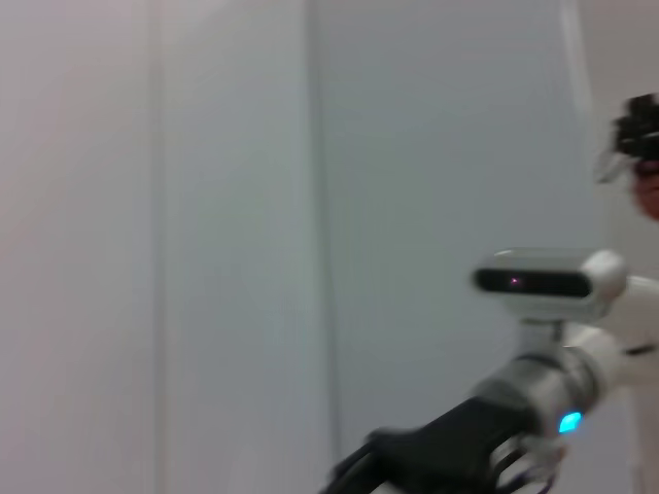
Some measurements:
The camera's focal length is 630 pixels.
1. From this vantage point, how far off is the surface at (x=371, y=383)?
89.2 cm.
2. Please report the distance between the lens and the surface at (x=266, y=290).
77.6 cm.
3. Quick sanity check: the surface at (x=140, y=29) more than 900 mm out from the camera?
No.
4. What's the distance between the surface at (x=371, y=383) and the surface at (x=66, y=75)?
56.0 cm.
